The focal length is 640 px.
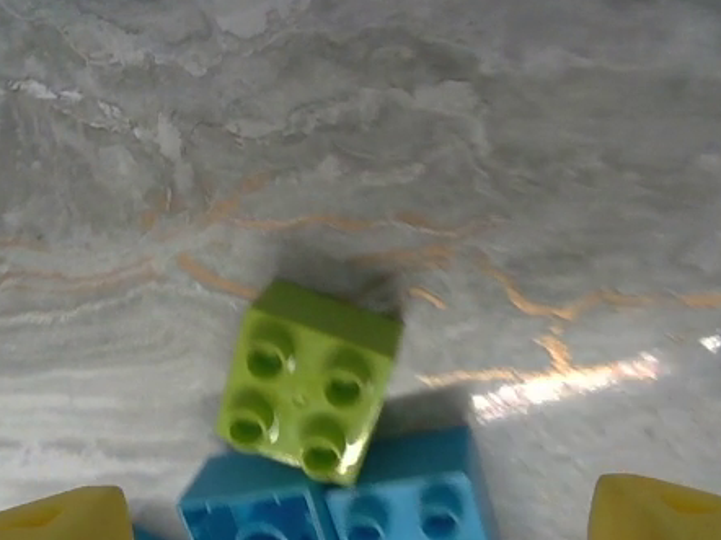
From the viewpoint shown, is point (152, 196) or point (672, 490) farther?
point (152, 196)

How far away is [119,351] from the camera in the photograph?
0.156 meters

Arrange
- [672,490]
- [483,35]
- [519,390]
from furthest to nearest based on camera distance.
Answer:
[519,390], [483,35], [672,490]

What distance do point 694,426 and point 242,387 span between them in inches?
3.83

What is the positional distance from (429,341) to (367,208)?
0.033 m

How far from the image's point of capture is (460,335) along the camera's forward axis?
0.140 metres

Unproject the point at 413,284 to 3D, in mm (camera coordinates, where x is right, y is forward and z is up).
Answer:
(11, 139, -3)

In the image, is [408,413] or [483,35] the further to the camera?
[408,413]

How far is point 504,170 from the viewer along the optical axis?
0.128m

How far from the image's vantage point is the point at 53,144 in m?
0.143

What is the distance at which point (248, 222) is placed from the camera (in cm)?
14.1

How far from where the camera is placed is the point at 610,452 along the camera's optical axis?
0.143 meters

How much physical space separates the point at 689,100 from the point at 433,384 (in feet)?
0.255

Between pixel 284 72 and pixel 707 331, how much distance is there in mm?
102

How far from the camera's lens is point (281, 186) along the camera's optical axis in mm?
137

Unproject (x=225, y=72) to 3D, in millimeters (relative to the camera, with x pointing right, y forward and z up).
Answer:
(-28, 132, 41)

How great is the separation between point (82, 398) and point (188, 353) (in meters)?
0.034

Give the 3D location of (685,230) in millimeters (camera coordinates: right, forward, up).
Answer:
(64, 126, 8)

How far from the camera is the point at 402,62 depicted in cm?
12.6

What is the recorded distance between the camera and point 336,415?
0.128m

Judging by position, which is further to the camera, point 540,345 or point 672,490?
point 540,345

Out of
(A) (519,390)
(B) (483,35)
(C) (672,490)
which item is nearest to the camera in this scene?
(C) (672,490)

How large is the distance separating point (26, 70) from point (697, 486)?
175 mm
